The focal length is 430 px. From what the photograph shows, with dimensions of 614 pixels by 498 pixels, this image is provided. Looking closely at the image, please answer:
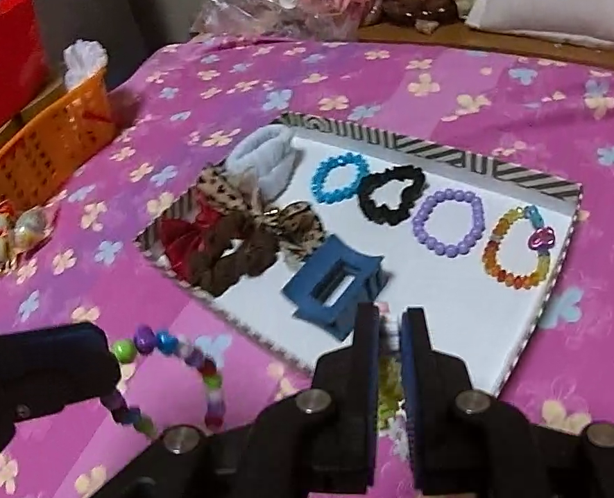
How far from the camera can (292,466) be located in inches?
2.61

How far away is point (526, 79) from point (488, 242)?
29.5 cm

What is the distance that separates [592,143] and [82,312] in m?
0.56

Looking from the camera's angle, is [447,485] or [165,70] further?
[165,70]

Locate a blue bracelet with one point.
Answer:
[338,179]

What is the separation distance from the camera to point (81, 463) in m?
0.27

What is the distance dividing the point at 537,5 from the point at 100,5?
1.34m

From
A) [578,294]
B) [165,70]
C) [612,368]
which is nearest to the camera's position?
[612,368]

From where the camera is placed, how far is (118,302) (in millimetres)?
385

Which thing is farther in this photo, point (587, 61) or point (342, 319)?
point (587, 61)

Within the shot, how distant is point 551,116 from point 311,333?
0.33 m

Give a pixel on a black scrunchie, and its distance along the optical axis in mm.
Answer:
(392,194), 380 mm

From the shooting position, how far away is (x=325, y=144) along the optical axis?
458 millimetres

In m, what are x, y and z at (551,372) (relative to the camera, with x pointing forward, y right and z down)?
(0.231, 0.152, 0.084)

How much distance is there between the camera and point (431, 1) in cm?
70.6

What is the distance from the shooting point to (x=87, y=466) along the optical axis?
27.2cm

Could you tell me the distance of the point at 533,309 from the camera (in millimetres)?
260

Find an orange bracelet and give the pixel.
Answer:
(517, 250)

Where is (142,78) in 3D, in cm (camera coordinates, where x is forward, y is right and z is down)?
(75.7, -34.2, -32.7)

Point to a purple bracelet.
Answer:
(449,222)

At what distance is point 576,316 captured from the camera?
0.819 ft
